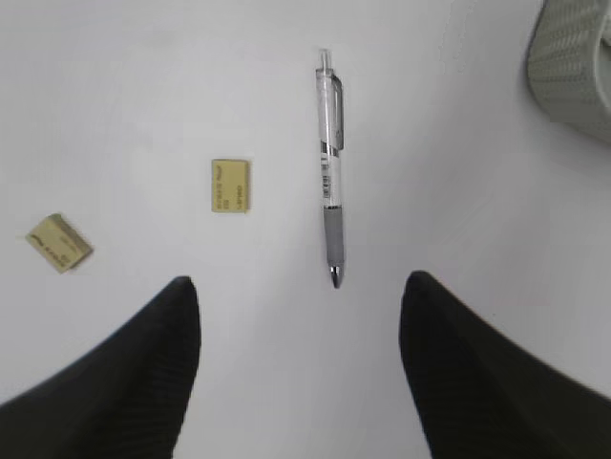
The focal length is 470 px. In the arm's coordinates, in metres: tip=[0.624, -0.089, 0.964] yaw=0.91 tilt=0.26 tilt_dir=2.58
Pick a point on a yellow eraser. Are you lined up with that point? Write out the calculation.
Yellow eraser: pixel (230, 172)
Where the gripper would land: (304, 205)
Error right in the image ≈ -0.045 m
Error up in the image ≈ 0.022 m
Image right, in the arm's axes = (cos(yaw), sin(yaw)) = (cos(0.91), sin(0.91)) = (0.614, 0.790)
Image up, in the arm's axes = (-sin(yaw), cos(yaw)) = (-0.790, 0.614)
Move = error right × image right + error up × image up = -0.045 × (0.614, 0.790) + 0.022 × (-0.790, 0.614) = (-0.045, -0.022) m
New position = tip + move = (0.624, -0.089) + (-0.045, -0.022) = (0.579, -0.111) m
Distance to move = √((-0.045)² + (-0.022)²) = 0.050 m
Lined up (within 0.02 m)? 0.050 ≥ 0.02, so no
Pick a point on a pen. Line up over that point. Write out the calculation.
Pen: pixel (327, 83)
Where the gripper would land: (304, 205)
Error right in the image ≈ 0.014 m
Error up in the image ≈ 0.074 m
Image right, in the arm's axes = (cos(yaw), sin(yaw)) = (cos(0.91), sin(0.91)) = (0.614, 0.790)
Image up, in the arm's axes = (-sin(yaw), cos(yaw)) = (-0.790, 0.614)
Move = error right × image right + error up × image up = 0.014 × (0.614, 0.790) + 0.074 × (-0.790, 0.614) = (-0.050, 0.056) m
New position = tip + move = (0.624, -0.089) + (-0.050, 0.056) = (0.574, -0.033) m
Distance to move = √((-0.050)² + 0.056²) = 0.075 m
Lined up before moving (within 0.02 m)? 0.075 ≥ 0.02, so no
